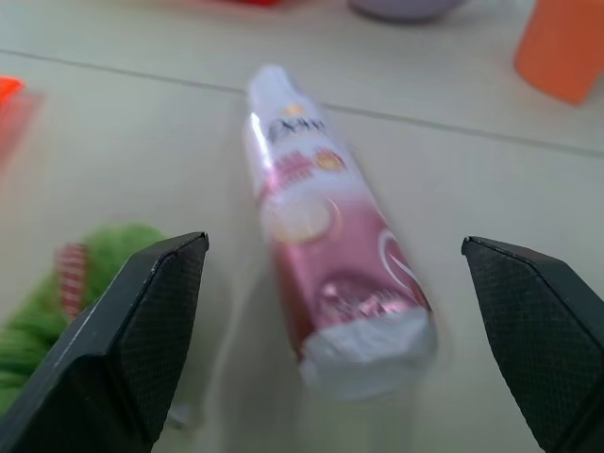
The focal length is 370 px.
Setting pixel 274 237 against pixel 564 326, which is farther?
pixel 274 237

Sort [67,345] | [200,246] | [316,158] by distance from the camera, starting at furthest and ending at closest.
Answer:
[316,158], [200,246], [67,345]

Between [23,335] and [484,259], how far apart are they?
0.372 ft

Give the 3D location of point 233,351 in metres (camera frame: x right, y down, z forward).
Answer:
(-0.020, 0.039, 0.115)

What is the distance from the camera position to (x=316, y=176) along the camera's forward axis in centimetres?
12.7

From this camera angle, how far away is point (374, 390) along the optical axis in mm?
100

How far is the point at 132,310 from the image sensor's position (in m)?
0.06

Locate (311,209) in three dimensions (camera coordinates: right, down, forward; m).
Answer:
(0.005, -0.005, 0.118)

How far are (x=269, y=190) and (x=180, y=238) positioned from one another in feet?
0.15

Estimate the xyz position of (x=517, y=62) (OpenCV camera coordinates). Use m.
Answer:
(0.151, -0.112, 0.252)

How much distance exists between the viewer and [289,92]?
0.17 meters

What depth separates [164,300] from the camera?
0.232ft

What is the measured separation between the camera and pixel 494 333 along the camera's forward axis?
0.278 ft

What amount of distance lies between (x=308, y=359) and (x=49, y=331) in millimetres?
64

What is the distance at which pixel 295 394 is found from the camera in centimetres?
10.8

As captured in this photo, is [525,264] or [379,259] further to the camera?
[379,259]

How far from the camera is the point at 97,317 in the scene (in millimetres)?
60

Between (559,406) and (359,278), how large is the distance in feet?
0.16

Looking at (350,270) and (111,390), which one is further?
(350,270)

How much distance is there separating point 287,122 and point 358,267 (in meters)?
0.08

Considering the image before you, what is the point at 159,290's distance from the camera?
0.07 m

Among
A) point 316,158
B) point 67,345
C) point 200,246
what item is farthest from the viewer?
point 316,158

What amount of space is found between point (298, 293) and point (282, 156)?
0.06 metres
